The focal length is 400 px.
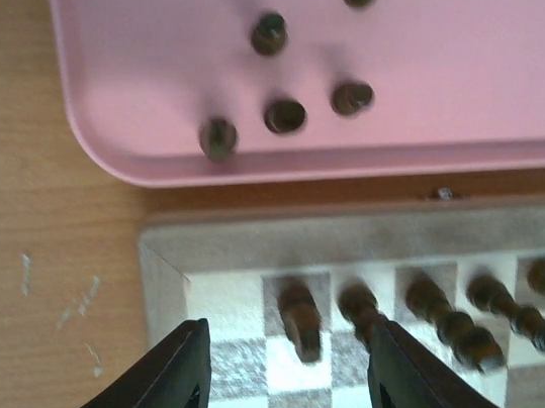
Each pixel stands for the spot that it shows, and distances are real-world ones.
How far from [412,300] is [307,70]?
11.6cm

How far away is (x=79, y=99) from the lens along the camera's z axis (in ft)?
0.56

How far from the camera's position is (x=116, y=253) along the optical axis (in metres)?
0.19

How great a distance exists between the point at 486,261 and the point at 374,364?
12.1 centimetres

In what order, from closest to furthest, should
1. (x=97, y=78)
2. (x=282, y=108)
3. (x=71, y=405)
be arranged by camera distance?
(x=282, y=108), (x=97, y=78), (x=71, y=405)

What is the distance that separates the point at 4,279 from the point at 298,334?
144 mm

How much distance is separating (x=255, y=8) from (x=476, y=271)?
0.16 m

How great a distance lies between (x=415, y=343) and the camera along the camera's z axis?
0.251ft

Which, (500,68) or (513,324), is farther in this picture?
(500,68)

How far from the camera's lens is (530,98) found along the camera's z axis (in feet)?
0.63

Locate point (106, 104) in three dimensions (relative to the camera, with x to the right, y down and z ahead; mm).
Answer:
(-73, -44, 176)

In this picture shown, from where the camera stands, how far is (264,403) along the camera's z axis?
0.19 metres

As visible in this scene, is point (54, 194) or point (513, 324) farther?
point (54, 194)

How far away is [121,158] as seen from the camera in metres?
0.18

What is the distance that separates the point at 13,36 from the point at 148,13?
57mm

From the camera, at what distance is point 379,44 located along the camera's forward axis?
180 mm

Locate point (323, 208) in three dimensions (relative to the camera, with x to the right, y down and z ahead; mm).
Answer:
(23, 2, 178)

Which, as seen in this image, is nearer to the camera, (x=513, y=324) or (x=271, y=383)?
(x=513, y=324)

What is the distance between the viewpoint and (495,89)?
0.620 feet

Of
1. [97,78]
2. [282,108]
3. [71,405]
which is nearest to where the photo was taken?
[282,108]

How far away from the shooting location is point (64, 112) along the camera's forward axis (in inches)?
6.99

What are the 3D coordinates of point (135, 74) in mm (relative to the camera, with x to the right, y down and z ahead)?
(-59, -57, 174)

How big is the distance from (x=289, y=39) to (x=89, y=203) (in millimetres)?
119
